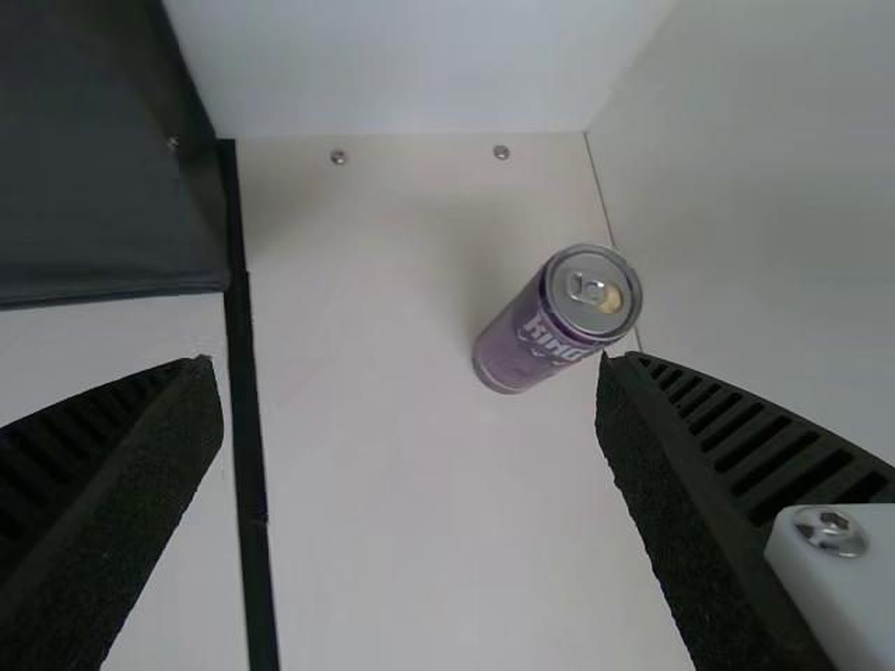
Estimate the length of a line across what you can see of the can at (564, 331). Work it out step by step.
Real size ≈ 5.1 cm
Edge pixels: (522, 289), (588, 355)
Size in the image = sqrt((588 - 522)^2 + (355 - 289)^2) = 93 px
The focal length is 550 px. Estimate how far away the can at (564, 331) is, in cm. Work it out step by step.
Distance from the camera = focal length * real size / size in the image = 550 * 5.1 / 93 = 30.2 cm
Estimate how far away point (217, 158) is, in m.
0.415
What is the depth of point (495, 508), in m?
0.392
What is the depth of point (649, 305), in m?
0.446
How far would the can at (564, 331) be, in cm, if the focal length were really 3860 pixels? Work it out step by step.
Distance from the camera = focal length * real size / size in the image = 3860 * 5.1 / 93 = 211.7 cm
